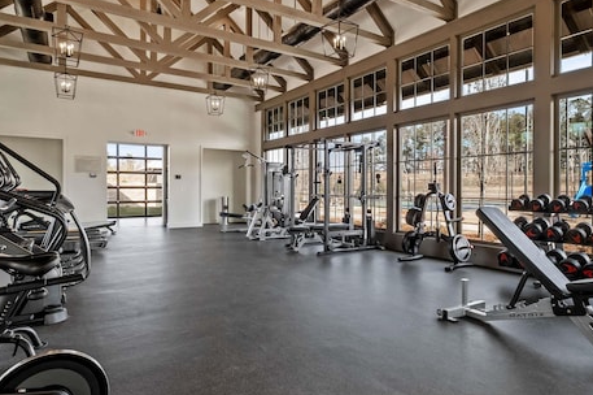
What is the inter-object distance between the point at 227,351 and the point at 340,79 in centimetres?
723

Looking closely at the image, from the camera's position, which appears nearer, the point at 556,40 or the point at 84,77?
the point at 556,40

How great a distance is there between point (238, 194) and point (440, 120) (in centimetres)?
757

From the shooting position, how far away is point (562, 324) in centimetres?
337

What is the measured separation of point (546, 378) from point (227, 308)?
2.63m

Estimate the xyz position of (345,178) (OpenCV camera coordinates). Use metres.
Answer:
(1.10, -0.44, 8.51)

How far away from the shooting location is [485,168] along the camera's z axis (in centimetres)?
596

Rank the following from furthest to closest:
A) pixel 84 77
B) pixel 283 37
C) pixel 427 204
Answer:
pixel 84 77
pixel 283 37
pixel 427 204

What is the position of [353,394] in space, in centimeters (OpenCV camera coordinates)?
(33, 112, 227)

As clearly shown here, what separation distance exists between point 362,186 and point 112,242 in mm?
5447

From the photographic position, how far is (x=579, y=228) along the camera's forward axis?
4.30 meters

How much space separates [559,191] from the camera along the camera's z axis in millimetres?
5039

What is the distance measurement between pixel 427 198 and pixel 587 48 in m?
2.82

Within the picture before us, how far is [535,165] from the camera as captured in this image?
518cm

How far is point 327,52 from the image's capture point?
8788 millimetres

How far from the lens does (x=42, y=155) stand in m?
9.76

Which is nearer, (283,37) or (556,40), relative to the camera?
(556,40)

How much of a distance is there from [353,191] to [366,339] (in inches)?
243

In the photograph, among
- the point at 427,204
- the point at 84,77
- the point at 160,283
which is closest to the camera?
the point at 160,283

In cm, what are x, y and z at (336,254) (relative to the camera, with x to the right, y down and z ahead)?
(72, 99, 693)

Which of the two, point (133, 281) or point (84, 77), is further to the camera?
point (84, 77)

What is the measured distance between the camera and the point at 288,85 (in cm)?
1076

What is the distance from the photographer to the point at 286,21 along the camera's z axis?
918 centimetres
